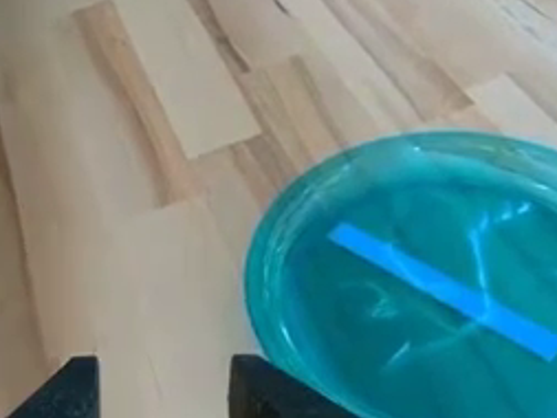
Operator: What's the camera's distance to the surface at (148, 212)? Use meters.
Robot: Looks like 0.350 m.
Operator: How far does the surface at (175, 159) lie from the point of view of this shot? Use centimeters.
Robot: It's roughly 37.4 cm from the lens.
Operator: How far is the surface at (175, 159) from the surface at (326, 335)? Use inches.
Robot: My estimate is 5.1 in.
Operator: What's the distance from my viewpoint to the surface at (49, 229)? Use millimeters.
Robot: Somewhere near 347 mm.
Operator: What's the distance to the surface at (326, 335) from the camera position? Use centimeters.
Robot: It's about 29.7 cm away.
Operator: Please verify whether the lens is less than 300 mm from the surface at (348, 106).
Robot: No
